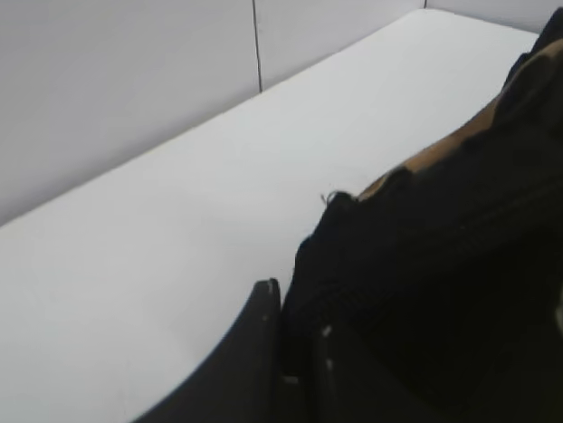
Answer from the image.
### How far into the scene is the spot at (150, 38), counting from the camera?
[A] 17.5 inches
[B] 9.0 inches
A

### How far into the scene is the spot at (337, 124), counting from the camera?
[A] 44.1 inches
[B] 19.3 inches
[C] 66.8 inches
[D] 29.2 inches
B

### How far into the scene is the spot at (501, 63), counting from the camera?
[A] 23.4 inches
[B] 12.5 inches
A

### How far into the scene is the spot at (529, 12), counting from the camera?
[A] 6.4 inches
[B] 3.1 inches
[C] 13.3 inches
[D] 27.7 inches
D

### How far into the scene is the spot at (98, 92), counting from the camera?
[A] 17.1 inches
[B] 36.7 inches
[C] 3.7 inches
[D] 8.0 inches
A

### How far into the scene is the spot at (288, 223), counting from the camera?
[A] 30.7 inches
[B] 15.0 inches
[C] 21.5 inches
B

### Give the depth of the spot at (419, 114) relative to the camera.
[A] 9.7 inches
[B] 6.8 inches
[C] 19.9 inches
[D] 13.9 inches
C

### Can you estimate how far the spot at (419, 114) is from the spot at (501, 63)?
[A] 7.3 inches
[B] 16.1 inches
A

